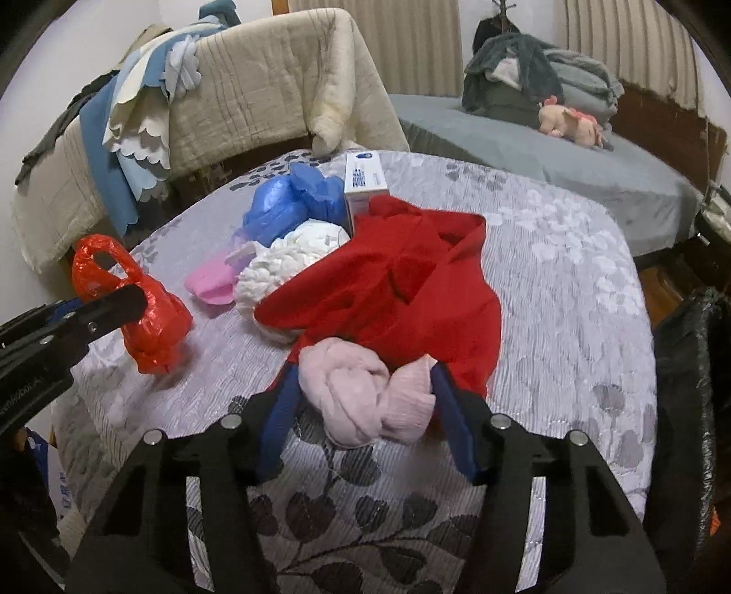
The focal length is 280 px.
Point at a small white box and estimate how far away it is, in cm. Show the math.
Position in the image: (364, 172)
Edge pixels: (344, 194), (387, 186)
Apparent span = √((387 − 344)² + (194 − 186)²) = 44 px
Real span ≈ 3.0 cm
Depth = focal length × real span / apparent span = 280 × 3.0 / 44 = 19.1 cm
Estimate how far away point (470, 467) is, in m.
0.06
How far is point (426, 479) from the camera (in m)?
0.10
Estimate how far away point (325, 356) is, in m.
0.12
